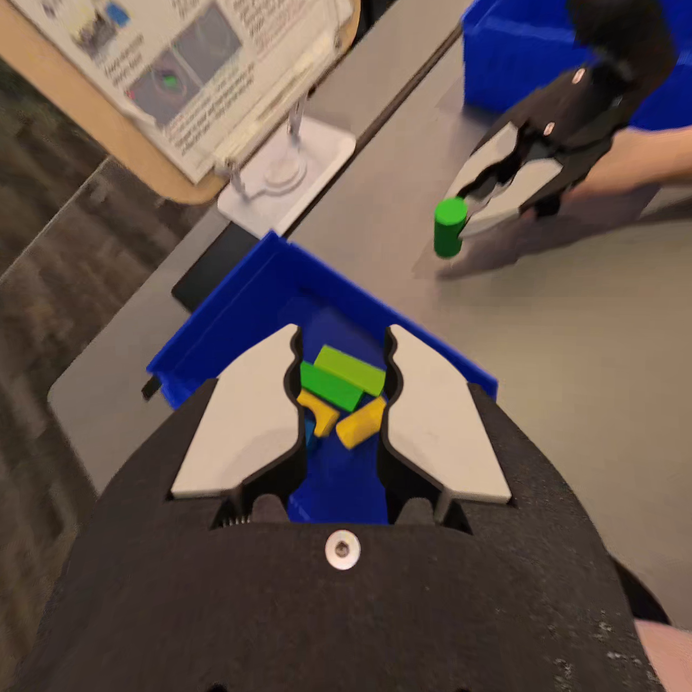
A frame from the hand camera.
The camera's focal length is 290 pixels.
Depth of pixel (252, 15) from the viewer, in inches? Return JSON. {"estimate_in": 11.5}
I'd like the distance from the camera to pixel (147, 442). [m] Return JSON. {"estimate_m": 0.072}
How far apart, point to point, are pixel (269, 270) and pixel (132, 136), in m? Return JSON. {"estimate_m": 0.174}
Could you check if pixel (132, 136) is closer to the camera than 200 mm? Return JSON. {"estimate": false}
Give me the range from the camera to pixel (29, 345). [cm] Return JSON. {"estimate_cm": 170.9}
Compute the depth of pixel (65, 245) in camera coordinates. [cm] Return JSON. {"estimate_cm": 189.5}
